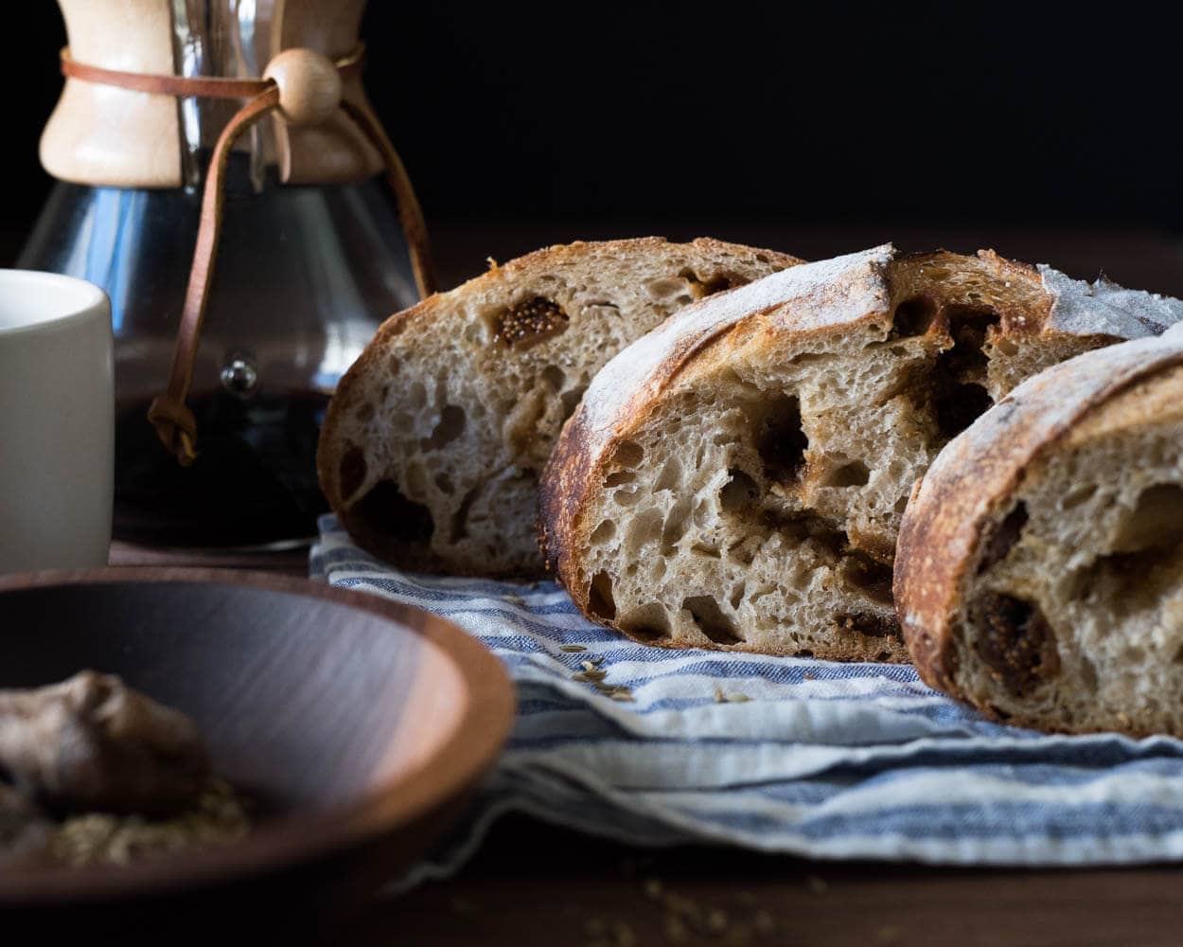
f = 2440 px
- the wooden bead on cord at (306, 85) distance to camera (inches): 25.1
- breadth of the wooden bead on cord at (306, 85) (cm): 2.1
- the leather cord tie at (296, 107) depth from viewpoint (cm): 63.9
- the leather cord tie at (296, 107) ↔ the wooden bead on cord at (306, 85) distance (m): 0.006
